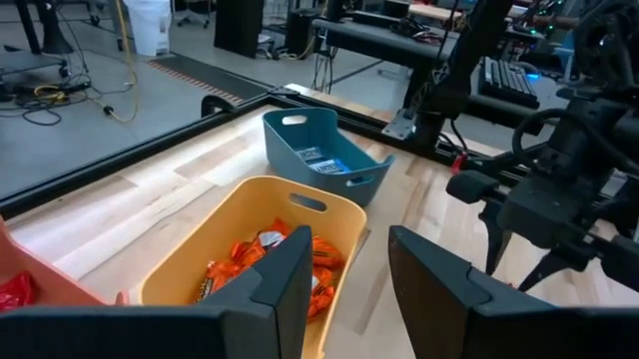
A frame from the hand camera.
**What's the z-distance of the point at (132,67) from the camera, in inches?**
Approx. 128.4in.

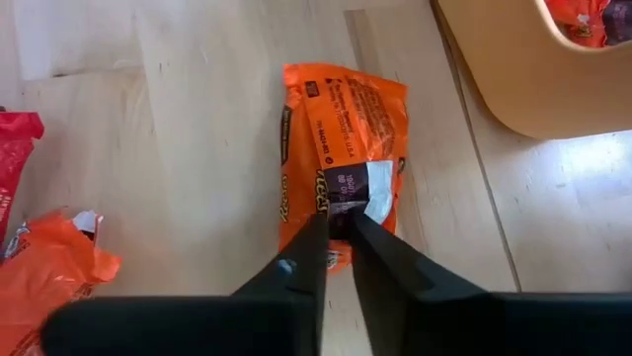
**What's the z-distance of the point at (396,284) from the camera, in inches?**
Approx. 2.5in.

